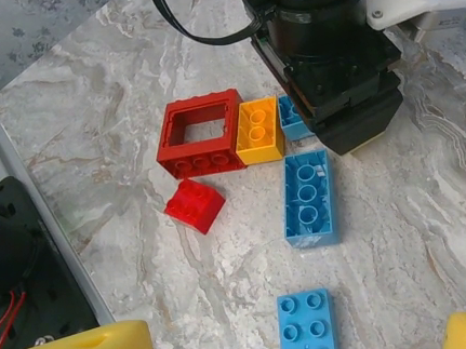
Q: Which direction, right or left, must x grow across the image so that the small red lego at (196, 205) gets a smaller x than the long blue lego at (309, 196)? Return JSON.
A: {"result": "right"}
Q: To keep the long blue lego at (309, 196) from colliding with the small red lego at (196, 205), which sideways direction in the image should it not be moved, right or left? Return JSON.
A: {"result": "left"}
